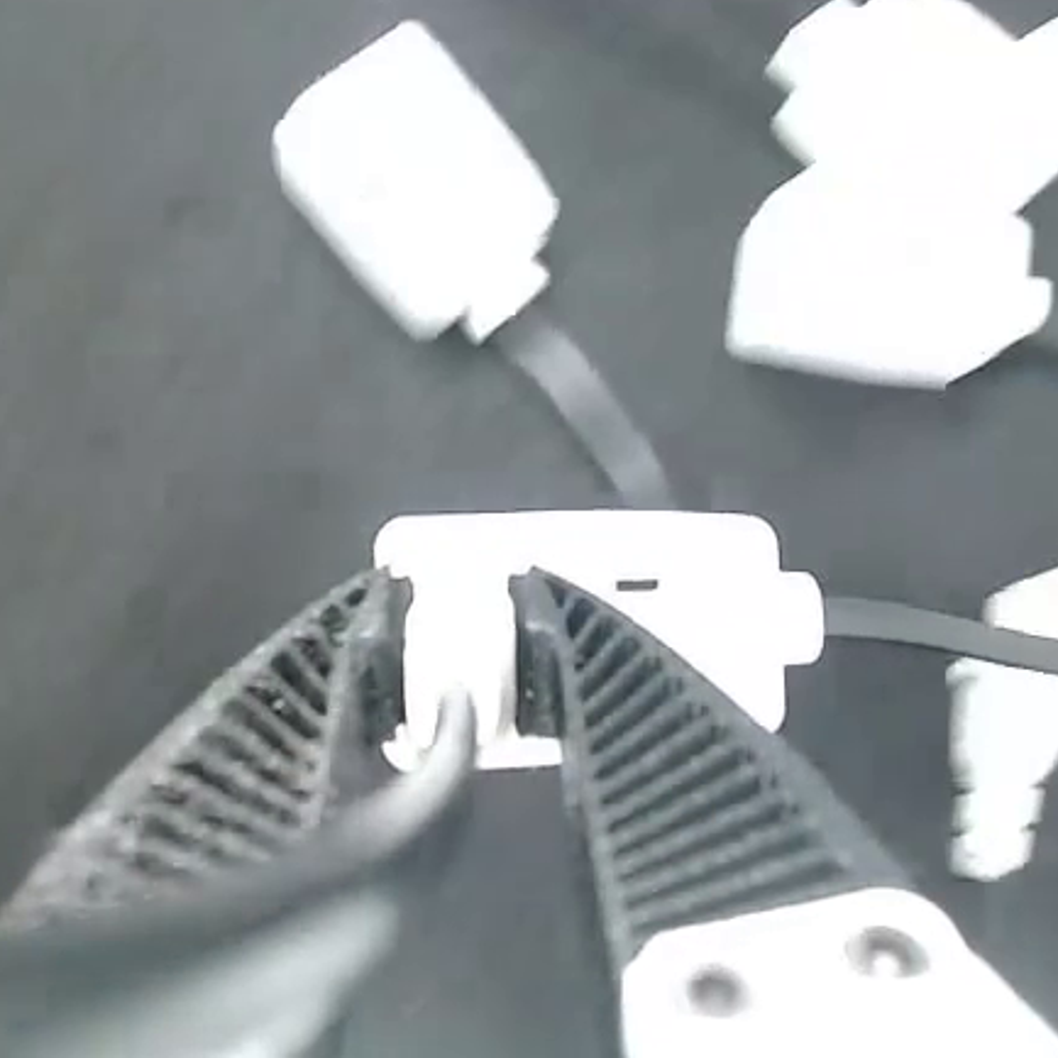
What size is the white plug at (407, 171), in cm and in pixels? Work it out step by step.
Actual size ≈ 5.9 cm
Edges: (325, 73), (521, 307)
Size in the image = √((521 − 325)² + (307 − 73)²) = 305 px
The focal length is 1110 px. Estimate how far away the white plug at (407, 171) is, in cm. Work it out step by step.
Distance from the camera = focal length × actual size / size in the image = 1110 × 5.9 / 305 = 21.5 cm
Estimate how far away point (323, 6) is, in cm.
24.7
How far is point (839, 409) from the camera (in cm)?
22.9
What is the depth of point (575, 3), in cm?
25.2
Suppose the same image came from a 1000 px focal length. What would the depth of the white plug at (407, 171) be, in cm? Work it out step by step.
Distance from the camera = focal length × actual size / size in the image = 1000 × 5.9 / 305 = 19.3 cm
